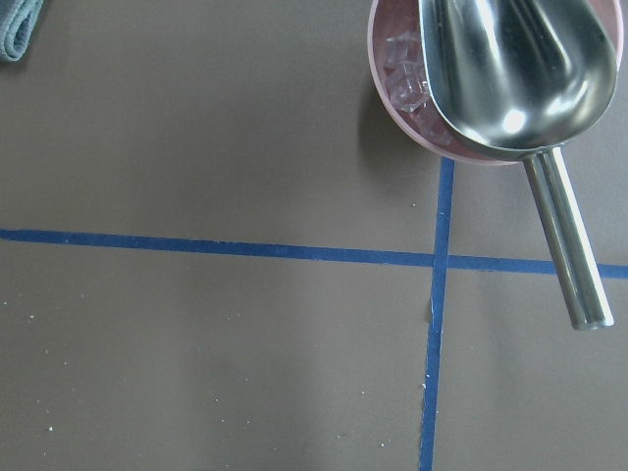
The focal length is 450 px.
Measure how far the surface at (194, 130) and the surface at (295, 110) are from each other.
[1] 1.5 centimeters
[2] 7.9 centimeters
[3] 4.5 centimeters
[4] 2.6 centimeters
[2] 7.9 centimeters
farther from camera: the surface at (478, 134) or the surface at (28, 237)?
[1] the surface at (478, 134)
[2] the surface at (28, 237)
[2] the surface at (28, 237)
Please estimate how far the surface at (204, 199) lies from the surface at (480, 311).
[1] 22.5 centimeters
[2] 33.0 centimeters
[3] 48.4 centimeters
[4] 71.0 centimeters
[1] 22.5 centimeters
